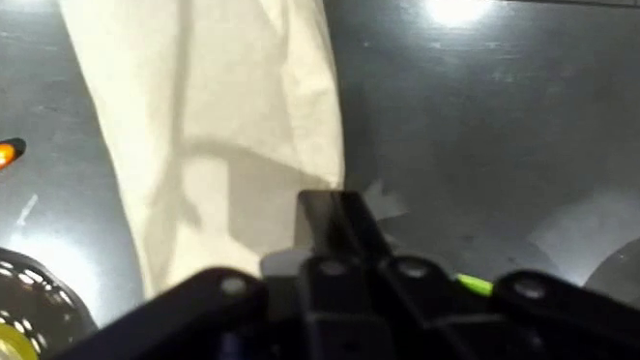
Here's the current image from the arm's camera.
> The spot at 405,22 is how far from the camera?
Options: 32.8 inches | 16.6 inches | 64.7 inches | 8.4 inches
16.6 inches
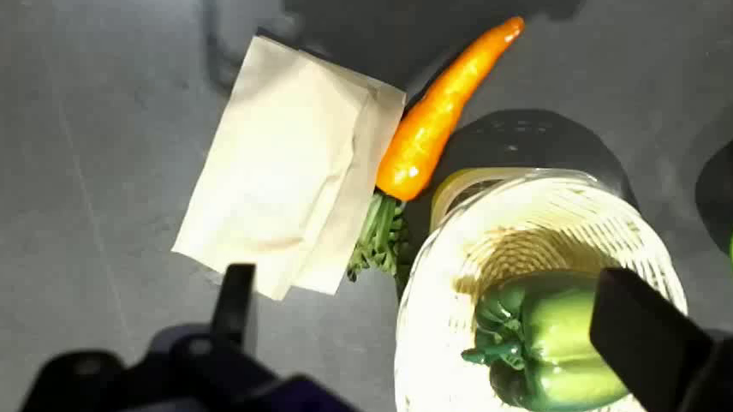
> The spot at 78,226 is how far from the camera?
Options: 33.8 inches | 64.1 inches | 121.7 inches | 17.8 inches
17.8 inches
